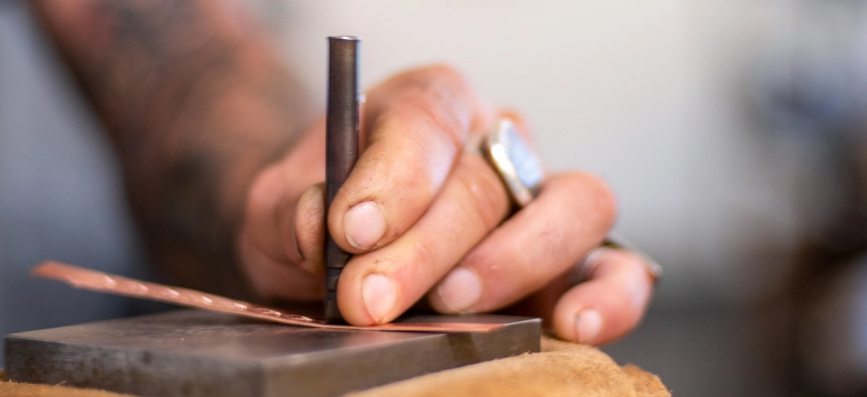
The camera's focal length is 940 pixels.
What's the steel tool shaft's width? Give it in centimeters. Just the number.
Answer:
1.0
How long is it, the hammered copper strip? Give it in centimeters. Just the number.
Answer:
14.3
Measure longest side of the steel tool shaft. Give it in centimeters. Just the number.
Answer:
8.7
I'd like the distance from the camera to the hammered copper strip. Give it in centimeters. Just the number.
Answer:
29.6
